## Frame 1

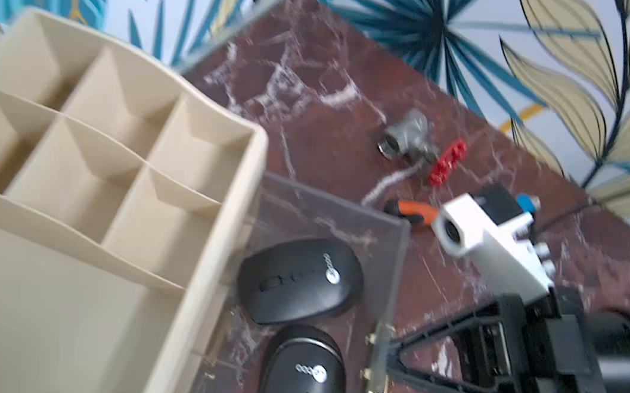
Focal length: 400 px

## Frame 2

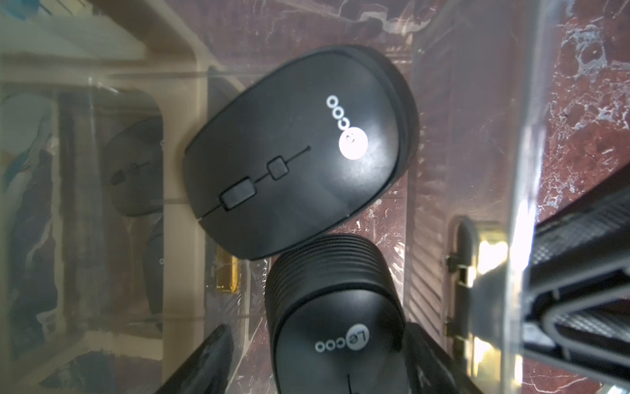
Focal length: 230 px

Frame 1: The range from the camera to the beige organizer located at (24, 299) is 19.9 centimetres.
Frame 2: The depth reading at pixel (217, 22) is 27.1 centimetres.
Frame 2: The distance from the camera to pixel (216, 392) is 8.1 centimetres.
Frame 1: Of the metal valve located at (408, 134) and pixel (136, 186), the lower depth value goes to pixel (136, 186).
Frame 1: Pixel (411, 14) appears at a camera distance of 72.3 centimetres.
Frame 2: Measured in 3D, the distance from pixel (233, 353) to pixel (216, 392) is 25.1 centimetres.
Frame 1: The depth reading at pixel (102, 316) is 20.5 centimetres.
